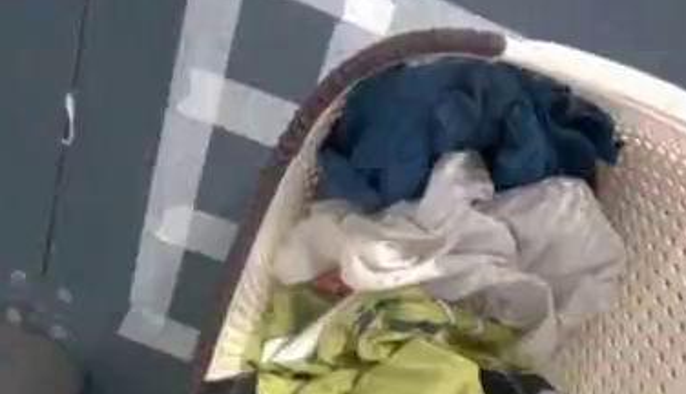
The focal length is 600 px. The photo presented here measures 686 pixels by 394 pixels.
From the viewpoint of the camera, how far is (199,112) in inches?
22.82

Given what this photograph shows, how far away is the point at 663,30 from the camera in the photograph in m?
0.52

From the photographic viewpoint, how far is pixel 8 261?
0.66 metres

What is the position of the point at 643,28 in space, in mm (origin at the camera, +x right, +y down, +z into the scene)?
(253, -141, 516)

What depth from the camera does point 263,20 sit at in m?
0.55

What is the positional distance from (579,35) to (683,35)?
8.6cm

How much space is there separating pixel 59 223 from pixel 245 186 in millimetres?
210

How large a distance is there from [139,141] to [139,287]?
0.549ft

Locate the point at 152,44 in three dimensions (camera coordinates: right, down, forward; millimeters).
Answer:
(-174, -137, 562)

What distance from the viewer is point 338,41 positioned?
54.5 cm

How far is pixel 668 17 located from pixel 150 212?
511 mm

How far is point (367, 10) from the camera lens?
53.4 cm

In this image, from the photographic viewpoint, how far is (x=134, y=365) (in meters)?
0.70

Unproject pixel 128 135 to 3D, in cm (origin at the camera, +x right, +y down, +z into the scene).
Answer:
(-20.9, -5.8, 59.5)

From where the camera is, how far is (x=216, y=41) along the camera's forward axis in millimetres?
555

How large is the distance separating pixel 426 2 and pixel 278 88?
0.15 meters

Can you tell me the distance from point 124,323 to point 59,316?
0.254 ft

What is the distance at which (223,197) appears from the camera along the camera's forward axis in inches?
23.97
